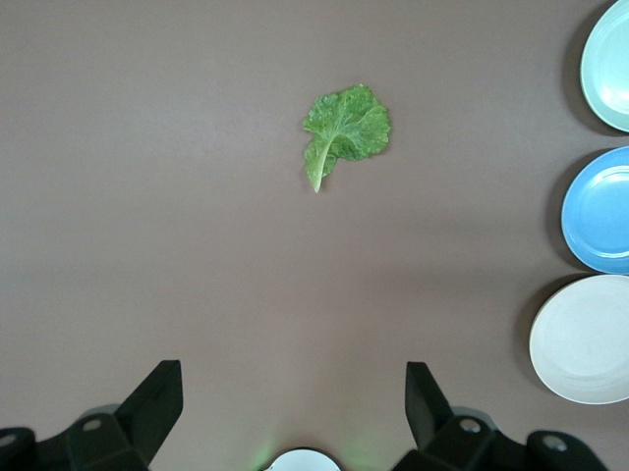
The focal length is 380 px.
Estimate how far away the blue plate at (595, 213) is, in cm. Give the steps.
True span ≈ 16.8 cm
Edges: (595, 160), (595, 269)
Span in pixels = 269 − 160 = 109 px
Distance from the camera = focal length × true span / span in pixels = 380 × 16.8 / 109 = 58.6 cm
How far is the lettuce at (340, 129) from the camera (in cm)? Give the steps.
True span ≈ 13.7 cm
Edges: (304, 153), (381, 104)
Span in pixels = √((381 − 304)² + (153 − 104)²) = 91 px
Distance from the camera = focal length × true span / span in pixels = 380 × 13.7 / 91 = 57.2 cm
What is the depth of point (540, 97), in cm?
57.2
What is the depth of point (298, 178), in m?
0.61
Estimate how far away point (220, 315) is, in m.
0.67
